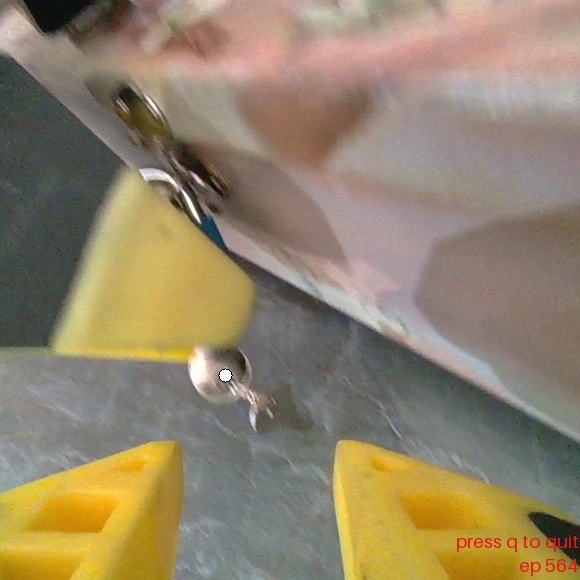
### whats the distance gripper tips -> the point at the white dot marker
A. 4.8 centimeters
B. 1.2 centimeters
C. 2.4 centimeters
C

